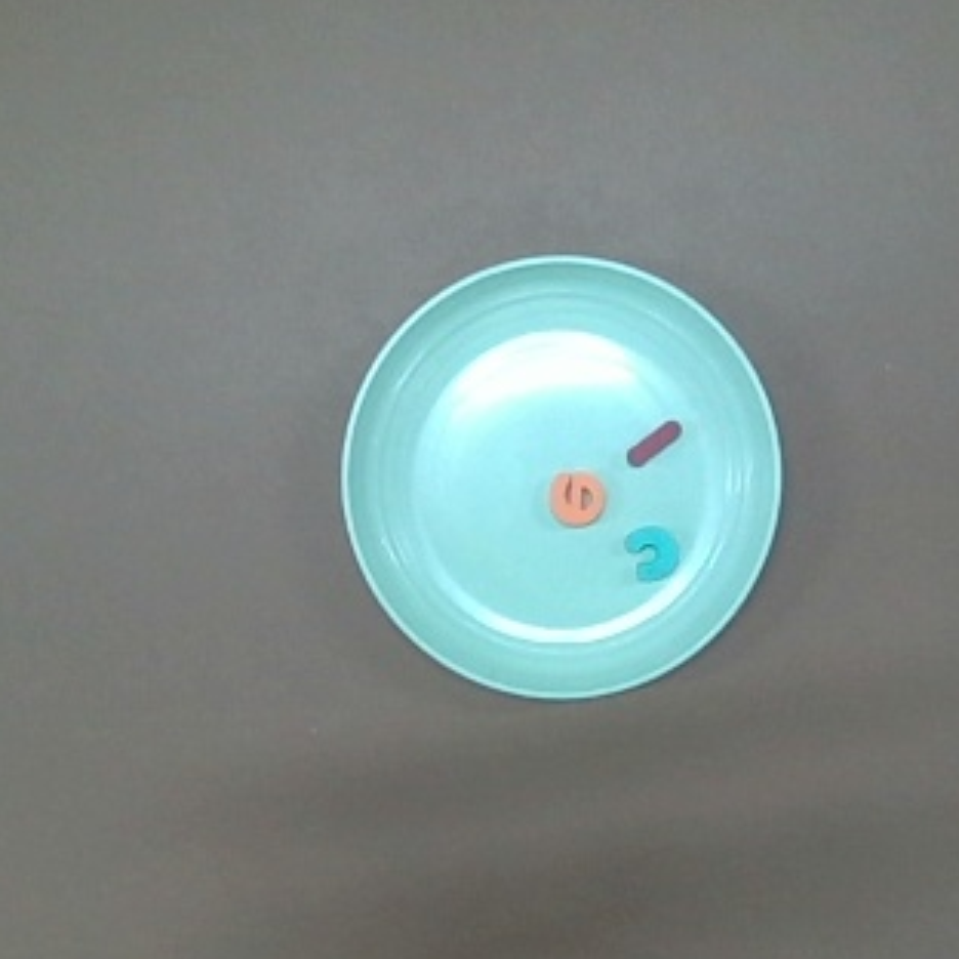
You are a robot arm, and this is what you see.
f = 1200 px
[INFO] the round pale mint-green plate at pixel (542,367) span across: 0.20 m
